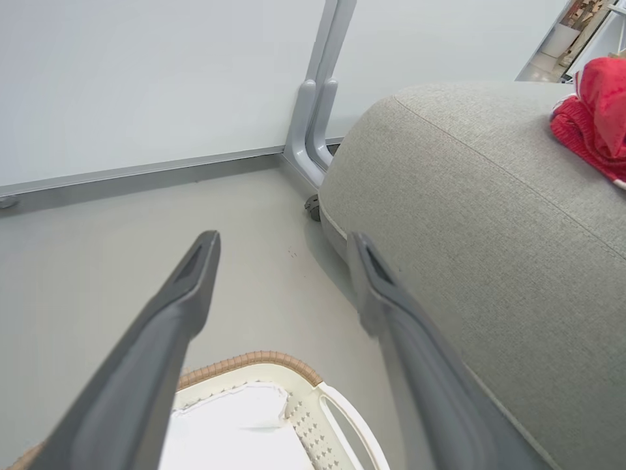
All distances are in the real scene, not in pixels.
Q1. Let me check the distance from point x=165, y=327 to point x=176, y=304. Tell me briefly.
A1. approx 0.6 cm

Q2. Need to know the nearer one: point x=309, y=420 or point x=152, y=318. Answer in a sentence.
A2. Point x=152, y=318 is closer to the camera.

Q3. between point x=165, y=327 and point x=544, y=197 which is further from camera
Answer in a sentence.
A3. Point x=544, y=197 sits farther back.

Q4. what's the real distance point x=309, y=420 to point x=544, y=197
Answer in a sentence.
A4. It comes to 33.9 cm.

Q5. nearer the camera? point x=176, y=304 or point x=506, y=321
Tell me briefly.
A5. Point x=176, y=304, I think.

Q6. What distance is point x=21, y=322 from the camera at? Tell me briefly.
A6. Depth: 38.2 cm.

